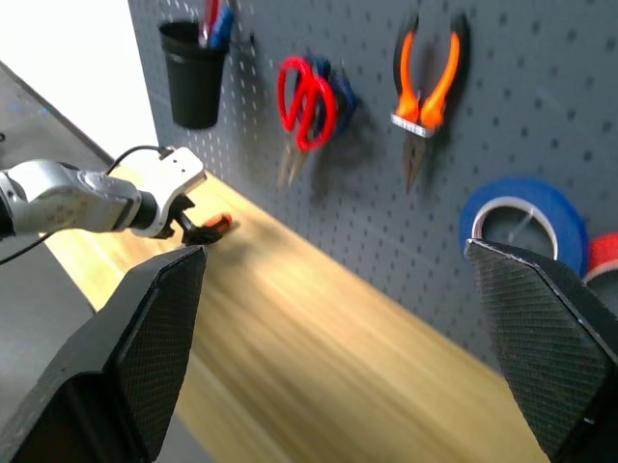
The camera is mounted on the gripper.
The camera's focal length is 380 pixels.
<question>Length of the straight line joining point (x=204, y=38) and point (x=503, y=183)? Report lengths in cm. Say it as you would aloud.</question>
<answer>thirty-seven centimetres</answer>
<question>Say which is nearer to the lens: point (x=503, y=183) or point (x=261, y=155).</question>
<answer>point (x=503, y=183)</answer>
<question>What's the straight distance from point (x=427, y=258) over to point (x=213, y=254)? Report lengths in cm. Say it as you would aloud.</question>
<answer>thirty-one centimetres</answer>
